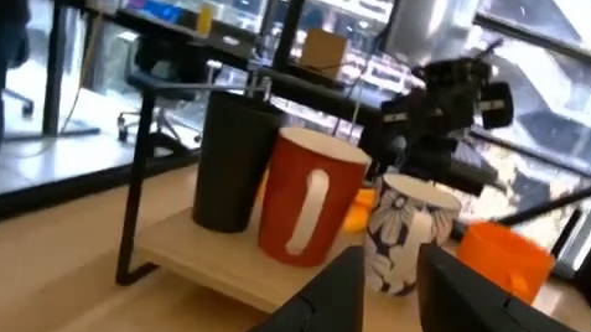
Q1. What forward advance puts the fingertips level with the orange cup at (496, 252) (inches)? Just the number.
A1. 9.4

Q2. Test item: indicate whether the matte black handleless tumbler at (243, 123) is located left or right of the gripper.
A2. left

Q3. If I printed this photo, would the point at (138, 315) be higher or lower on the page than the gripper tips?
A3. lower

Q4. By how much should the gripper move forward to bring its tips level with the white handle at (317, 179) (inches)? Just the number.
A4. 8.8

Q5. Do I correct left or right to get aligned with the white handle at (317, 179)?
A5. left

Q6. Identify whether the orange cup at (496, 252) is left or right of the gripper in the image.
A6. right

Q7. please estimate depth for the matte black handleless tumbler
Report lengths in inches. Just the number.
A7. 14.3

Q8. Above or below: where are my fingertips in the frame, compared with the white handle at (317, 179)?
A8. below

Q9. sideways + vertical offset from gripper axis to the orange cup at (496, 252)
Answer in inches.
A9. right by 4.8 and down by 4.8

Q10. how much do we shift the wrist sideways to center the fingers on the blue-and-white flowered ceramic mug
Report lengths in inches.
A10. right by 1.7

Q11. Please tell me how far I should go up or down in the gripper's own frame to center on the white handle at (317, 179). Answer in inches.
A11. down by 1.8

